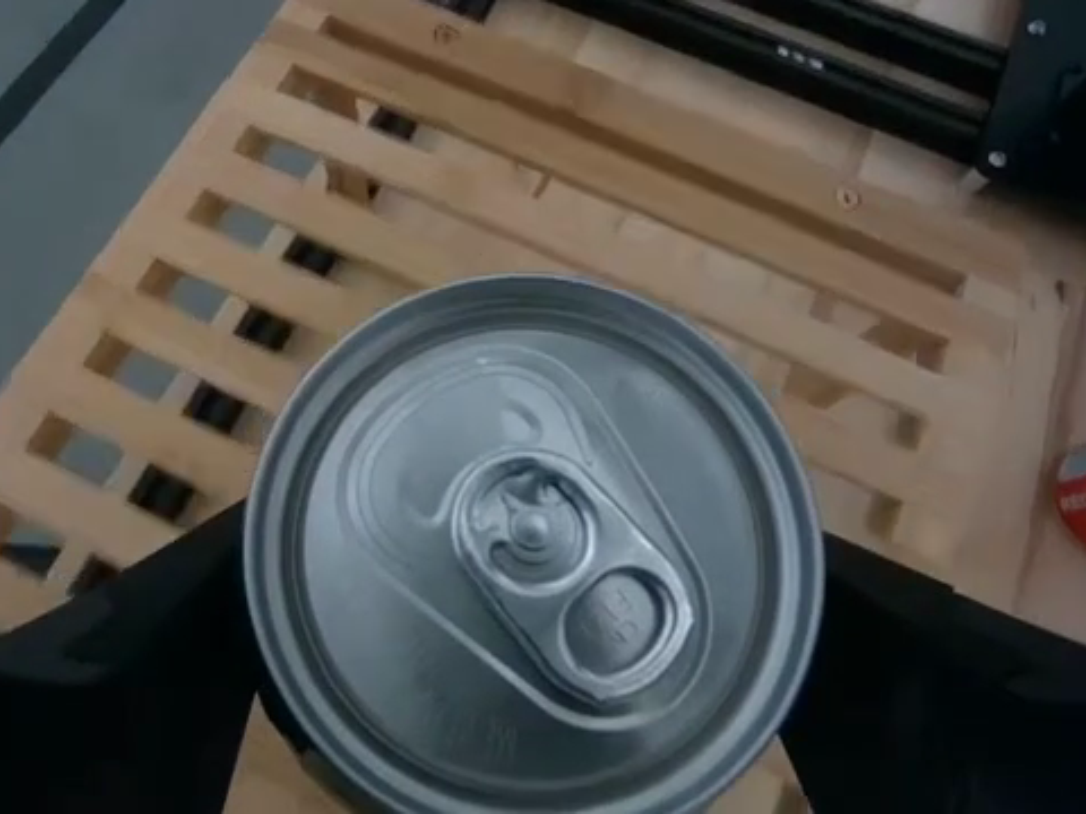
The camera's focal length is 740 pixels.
What's the depth of the silver pull-tab lid located at (578,584) in this frame (inches)? A rough figure will do.
Answer:
3 inches
How much length does the silver pull-tab lid located at (578,584) have (inches)? A rough figure will do.
Answer:
1 inch
Give the depth of the slim can located at (532,543) relative to the camera. [inches] A rough figure will do.
Answer:
3 inches
